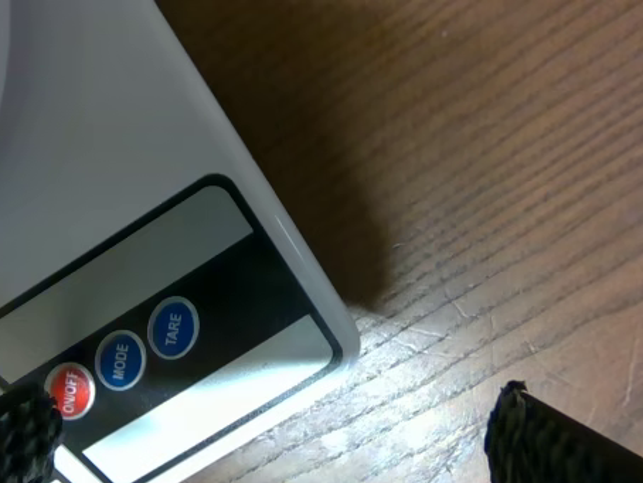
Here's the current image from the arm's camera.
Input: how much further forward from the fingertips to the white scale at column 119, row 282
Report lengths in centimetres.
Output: 1.3 centimeters.
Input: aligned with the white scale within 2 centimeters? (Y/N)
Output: N.
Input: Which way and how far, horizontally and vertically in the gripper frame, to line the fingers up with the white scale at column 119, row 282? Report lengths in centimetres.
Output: 3.2 centimeters left, then 2.5 centimeters up.
